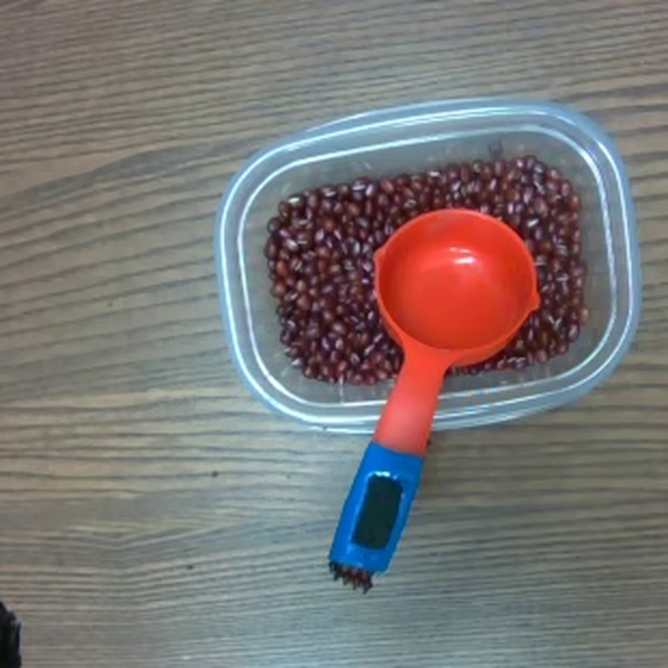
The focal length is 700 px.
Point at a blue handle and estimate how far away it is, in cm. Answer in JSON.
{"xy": [376, 513], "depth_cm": 25.6}
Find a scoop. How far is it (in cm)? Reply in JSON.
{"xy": [457, 270], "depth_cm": 28.6}
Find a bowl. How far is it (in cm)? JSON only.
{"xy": [395, 141], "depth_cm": 27.1}
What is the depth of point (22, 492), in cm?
37.0
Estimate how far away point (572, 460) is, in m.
0.34
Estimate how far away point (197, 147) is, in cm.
34.7
